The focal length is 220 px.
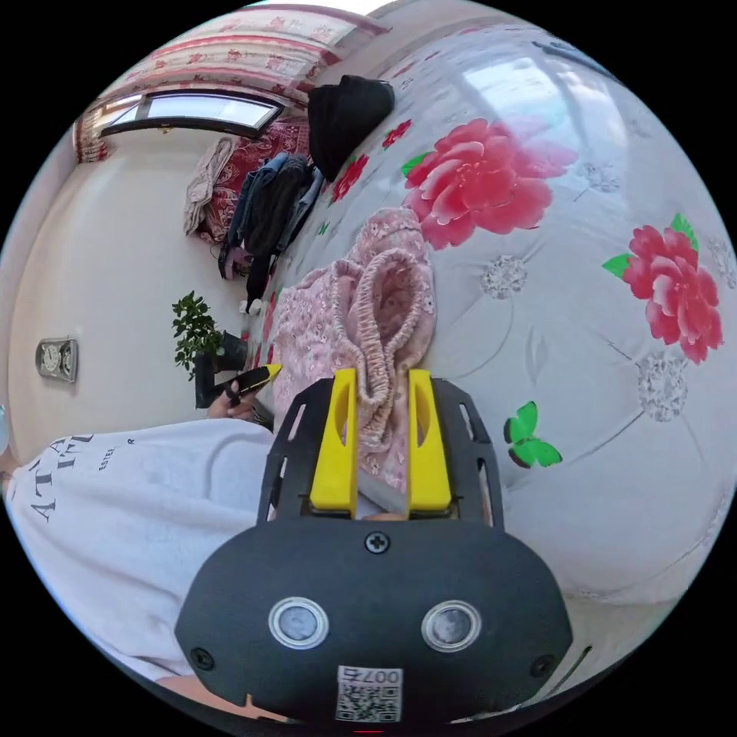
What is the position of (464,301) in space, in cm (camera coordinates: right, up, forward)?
(8.4, 6.7, 17.6)

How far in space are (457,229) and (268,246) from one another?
885 mm

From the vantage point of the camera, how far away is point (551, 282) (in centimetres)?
11.4

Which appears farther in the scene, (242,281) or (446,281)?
(242,281)

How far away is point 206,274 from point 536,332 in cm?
191.5

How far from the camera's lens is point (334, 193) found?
1.602ft

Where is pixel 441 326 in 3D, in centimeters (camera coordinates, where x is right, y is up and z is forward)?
(6.8, 4.6, 19.3)

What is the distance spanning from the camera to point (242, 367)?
3.957 ft

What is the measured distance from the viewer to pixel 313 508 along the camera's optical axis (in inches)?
2.38

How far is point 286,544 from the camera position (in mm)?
43

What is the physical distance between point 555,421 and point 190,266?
6.521 ft

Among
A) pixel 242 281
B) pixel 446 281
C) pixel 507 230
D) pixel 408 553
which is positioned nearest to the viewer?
pixel 408 553

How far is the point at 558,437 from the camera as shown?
0.339 ft

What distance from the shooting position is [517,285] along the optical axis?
13.6 centimetres

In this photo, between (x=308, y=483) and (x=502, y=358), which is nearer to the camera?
(x=308, y=483)

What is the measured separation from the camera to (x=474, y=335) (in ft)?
0.54

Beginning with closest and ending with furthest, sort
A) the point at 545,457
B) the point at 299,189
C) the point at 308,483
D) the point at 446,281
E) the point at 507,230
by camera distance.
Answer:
the point at 308,483, the point at 545,457, the point at 507,230, the point at 446,281, the point at 299,189

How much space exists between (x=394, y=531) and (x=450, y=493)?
0.079ft

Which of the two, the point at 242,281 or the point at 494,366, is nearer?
the point at 494,366

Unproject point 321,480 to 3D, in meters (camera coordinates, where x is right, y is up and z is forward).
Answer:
(-0.016, -0.035, 0.066)

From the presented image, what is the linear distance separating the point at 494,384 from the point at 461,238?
14.8 centimetres

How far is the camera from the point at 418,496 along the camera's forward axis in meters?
0.06
